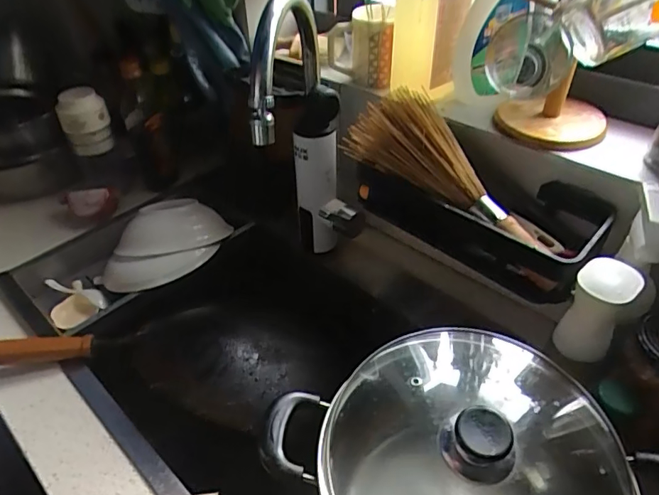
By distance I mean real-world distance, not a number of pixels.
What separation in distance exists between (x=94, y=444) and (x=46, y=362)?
0.15 metres

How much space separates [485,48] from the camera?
0.63 meters

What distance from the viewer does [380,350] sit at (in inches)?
19.29

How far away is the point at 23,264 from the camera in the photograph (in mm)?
802

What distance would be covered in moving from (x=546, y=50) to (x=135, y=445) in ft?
2.23

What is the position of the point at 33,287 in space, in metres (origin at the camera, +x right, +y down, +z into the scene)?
(-0.490, 0.066, 0.798)

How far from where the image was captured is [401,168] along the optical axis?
0.60 metres

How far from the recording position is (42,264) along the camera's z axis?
81.9 centimetres

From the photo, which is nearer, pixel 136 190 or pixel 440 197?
pixel 440 197

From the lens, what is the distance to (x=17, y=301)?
74.8cm

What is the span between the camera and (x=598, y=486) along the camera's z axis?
408 millimetres

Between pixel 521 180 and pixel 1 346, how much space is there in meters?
0.70

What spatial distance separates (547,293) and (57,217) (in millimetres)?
802

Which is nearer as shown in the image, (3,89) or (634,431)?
(634,431)

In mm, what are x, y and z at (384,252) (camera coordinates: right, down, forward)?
(84, 8, 763)

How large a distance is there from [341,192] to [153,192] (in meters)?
0.47

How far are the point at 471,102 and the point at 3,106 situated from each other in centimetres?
83.6

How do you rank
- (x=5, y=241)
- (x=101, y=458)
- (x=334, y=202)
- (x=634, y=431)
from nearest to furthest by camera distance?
1. (x=634, y=431)
2. (x=101, y=458)
3. (x=334, y=202)
4. (x=5, y=241)

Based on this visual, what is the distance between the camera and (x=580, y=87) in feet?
2.04

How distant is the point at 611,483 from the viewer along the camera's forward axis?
1.326ft

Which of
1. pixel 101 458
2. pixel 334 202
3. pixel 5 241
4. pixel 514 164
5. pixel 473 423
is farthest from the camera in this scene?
pixel 5 241

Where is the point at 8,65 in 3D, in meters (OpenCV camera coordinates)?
(-0.590, -0.335, 0.884)
